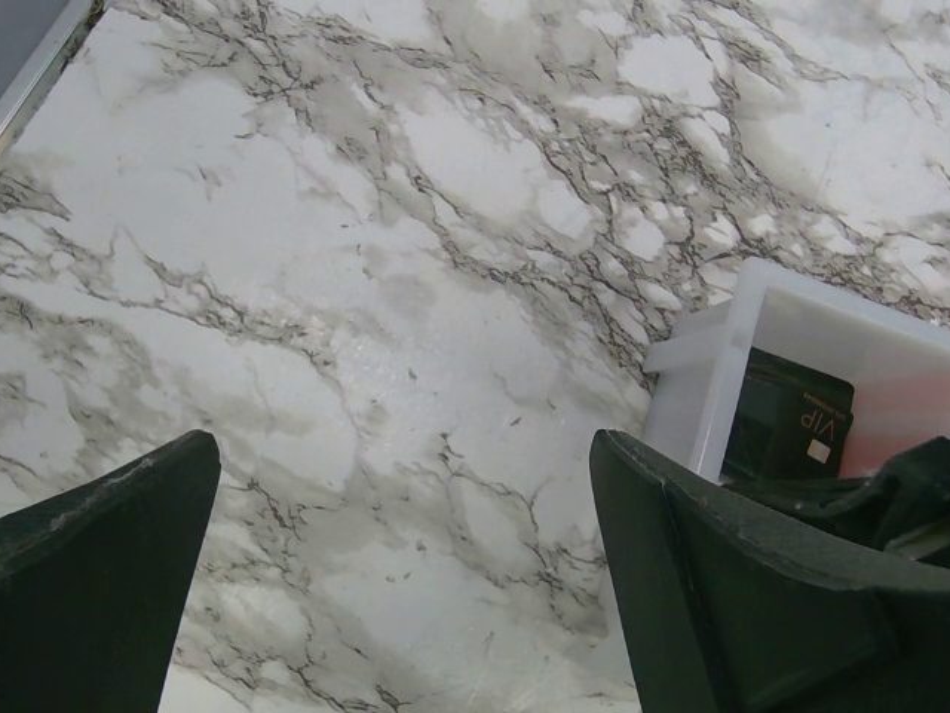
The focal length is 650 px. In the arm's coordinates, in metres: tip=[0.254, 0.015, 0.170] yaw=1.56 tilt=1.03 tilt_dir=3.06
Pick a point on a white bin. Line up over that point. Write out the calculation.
White bin: pixel (924, 372)
Where the gripper would land: (379, 455)
Error right in the picture ≈ 0.239 m
Error up in the picture ≈ 0.035 m
Picture right, in the arm's axes = (cos(yaw), sin(yaw)) = (cos(1.56), sin(1.56)) = (0.011, 1.000)
Picture up, in the arm's axes = (-sin(yaw), cos(yaw)) = (-1.000, 0.011)
Move = error right * picture right + error up * picture up = 0.239 * (0.011, 1.000) + 0.035 * (-1.000, 0.011) = (-0.032, 0.239) m
Target = tip + move = (0.254, 0.015) + (-0.032, 0.239) = (0.222, 0.254) m
Length of the move = sqrt((-0.032)^2 + 0.239^2) = 0.241 m
Lined up before moving (within 0.02 m)? 0.241 >= 0.02, so no
